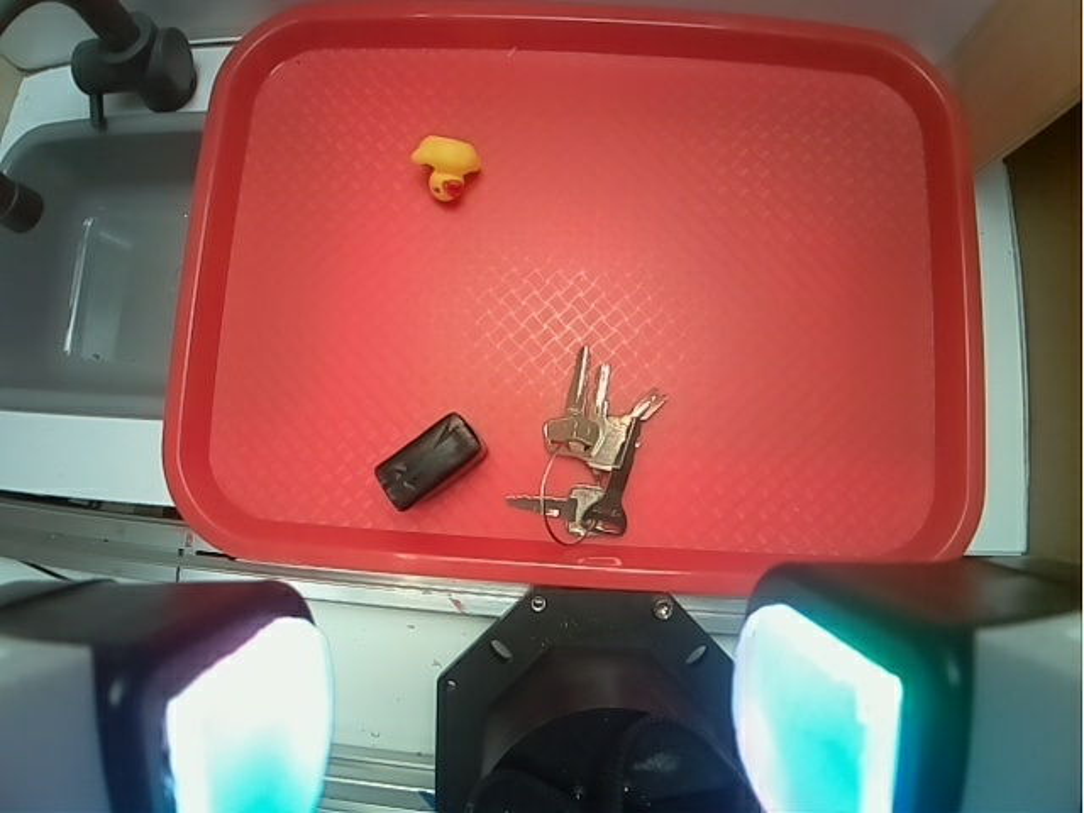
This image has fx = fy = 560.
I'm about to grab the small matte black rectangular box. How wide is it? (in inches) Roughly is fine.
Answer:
around 1 inch
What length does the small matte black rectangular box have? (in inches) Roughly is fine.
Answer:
around 2 inches
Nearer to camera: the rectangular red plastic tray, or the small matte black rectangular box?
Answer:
the small matte black rectangular box
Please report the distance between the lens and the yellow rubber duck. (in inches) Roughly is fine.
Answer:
around 11 inches
